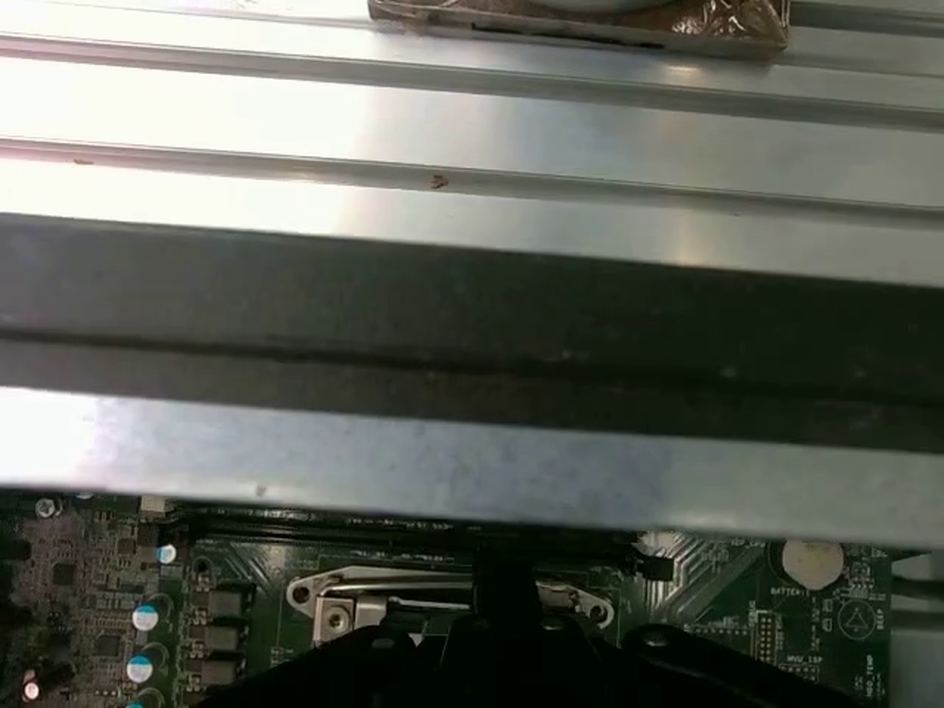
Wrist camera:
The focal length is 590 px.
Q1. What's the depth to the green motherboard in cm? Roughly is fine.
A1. approx. 18 cm

